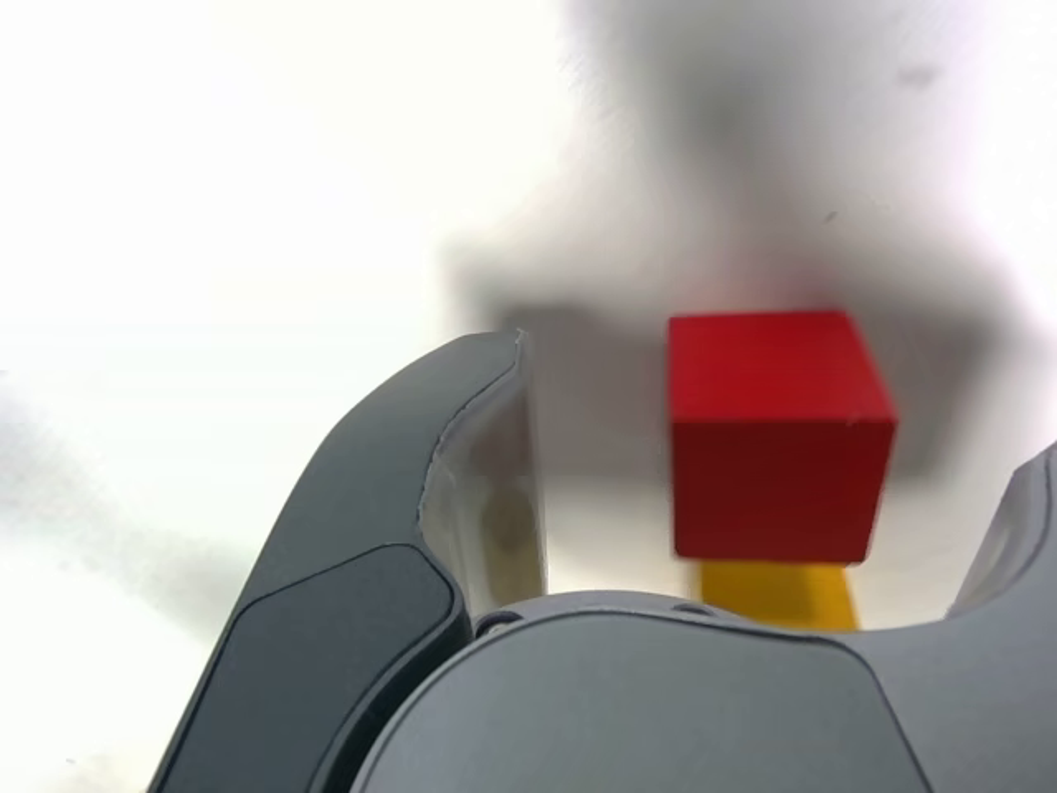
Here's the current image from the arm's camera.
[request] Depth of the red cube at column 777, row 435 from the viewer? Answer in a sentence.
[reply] I'd say 11.6 cm.
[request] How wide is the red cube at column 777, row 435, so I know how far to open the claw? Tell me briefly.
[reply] 3.9 cm or so.
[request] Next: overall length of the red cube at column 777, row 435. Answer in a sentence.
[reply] It's about 5.4 cm long.
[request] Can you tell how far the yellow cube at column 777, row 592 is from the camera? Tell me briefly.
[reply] Approximately 17.4 cm.
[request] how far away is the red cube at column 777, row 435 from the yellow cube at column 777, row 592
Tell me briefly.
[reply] About 7.7 cm apart.
